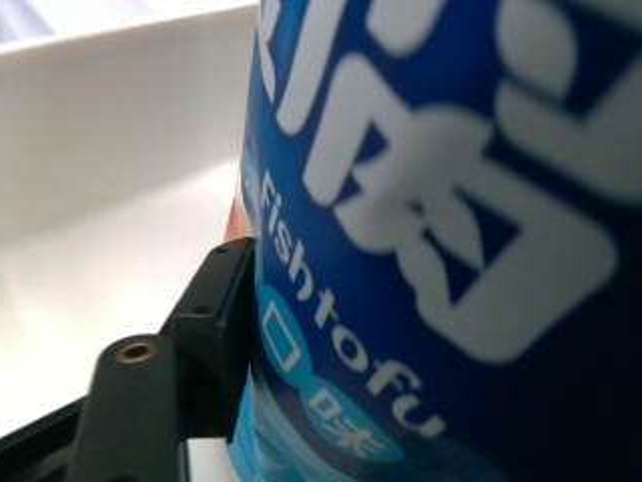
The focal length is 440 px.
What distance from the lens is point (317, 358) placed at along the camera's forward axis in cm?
6.7

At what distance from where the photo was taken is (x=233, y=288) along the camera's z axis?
0.085 m

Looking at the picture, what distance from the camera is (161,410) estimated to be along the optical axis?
0.060m

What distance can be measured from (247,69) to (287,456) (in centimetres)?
16.6

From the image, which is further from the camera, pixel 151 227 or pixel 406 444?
pixel 151 227

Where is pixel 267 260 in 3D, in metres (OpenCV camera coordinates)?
(-0.009, 0.003, 0.074)

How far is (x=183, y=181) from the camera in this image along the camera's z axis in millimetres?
216

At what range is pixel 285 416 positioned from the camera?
0.079m

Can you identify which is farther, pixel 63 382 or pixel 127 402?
pixel 63 382

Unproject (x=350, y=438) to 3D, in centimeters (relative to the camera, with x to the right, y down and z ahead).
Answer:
(0.5, 3.1, 6.9)

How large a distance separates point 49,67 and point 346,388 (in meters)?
0.148

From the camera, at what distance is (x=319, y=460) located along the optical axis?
7.7cm

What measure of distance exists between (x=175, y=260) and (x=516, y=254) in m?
0.171

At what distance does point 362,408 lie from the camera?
2.55 inches

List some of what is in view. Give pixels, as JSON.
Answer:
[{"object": "pouch", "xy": [514, 242]}]

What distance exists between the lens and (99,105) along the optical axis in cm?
16.5

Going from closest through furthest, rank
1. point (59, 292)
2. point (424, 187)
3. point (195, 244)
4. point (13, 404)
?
point (424, 187), point (13, 404), point (59, 292), point (195, 244)

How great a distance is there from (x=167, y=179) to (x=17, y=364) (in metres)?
0.099
